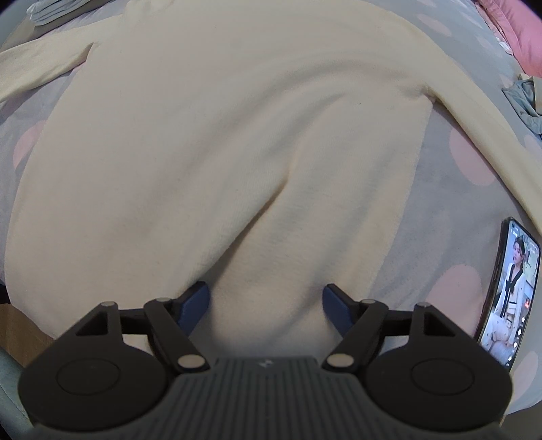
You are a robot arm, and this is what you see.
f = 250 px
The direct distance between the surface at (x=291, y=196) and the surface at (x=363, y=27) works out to 0.257 m.
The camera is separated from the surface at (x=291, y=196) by 0.148 m.
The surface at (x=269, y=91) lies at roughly 0.166 m from the camera.
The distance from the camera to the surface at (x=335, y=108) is 0.165 m.
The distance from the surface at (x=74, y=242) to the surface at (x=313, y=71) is 0.226 m.
